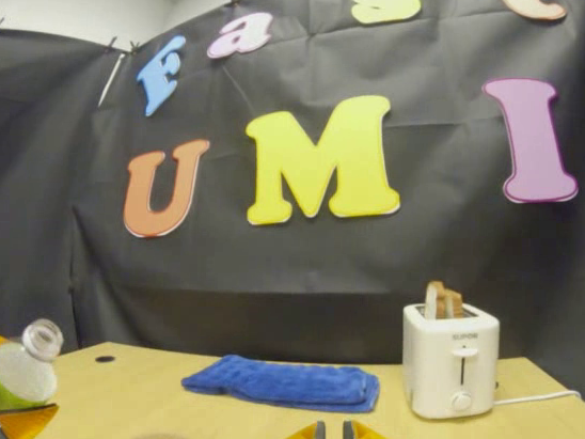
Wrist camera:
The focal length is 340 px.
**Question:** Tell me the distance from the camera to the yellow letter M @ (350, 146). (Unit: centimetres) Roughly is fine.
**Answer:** approx. 69 cm

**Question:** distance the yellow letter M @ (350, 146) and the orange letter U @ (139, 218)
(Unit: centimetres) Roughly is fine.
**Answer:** approx. 64 cm

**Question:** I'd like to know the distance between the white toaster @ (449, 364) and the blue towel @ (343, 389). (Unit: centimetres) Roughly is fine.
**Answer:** approx. 20 cm

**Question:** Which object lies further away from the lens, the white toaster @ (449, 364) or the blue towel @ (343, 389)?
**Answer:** the blue towel

